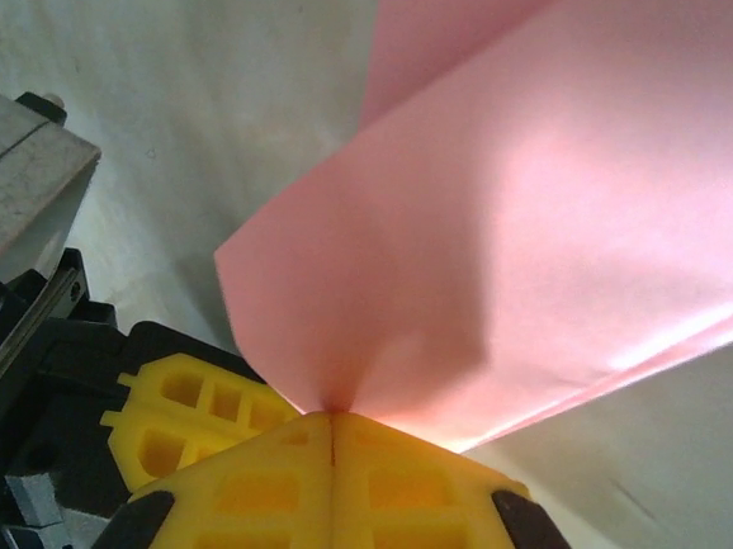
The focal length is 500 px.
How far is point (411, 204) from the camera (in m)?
0.079
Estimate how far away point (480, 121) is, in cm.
7.0
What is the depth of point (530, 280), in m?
0.072
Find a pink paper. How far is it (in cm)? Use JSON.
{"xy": [511, 250], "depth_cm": 7.2}
